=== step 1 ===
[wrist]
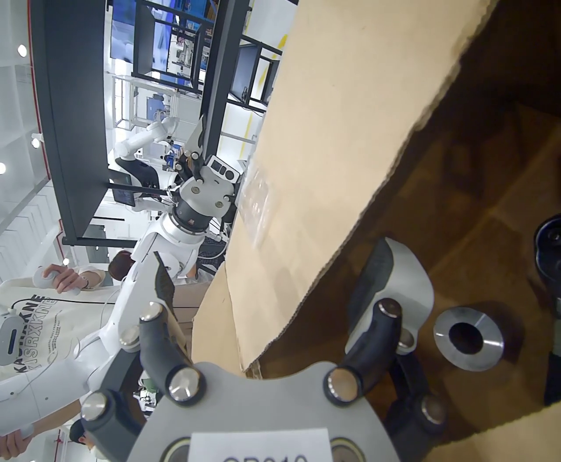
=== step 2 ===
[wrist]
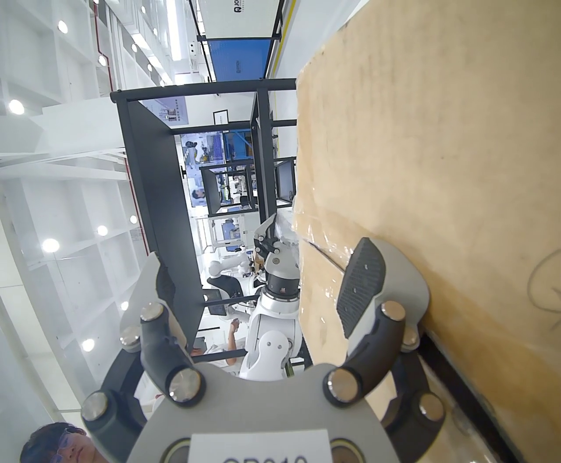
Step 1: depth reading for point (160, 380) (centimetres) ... 6
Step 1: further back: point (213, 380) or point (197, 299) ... point (197, 299)
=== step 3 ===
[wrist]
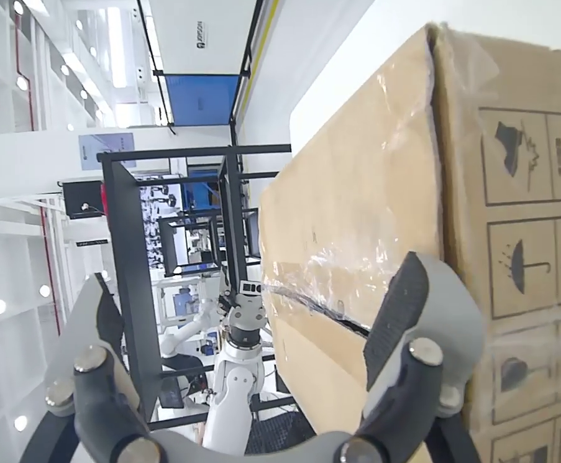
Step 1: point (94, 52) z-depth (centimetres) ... 49
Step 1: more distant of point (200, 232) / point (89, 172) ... point (89, 172)
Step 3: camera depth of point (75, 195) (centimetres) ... 334
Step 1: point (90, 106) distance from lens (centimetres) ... 52
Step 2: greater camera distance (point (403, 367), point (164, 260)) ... point (164, 260)
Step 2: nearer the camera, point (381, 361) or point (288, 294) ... point (381, 361)
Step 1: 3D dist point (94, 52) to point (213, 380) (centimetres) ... 80
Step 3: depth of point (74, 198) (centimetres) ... 334
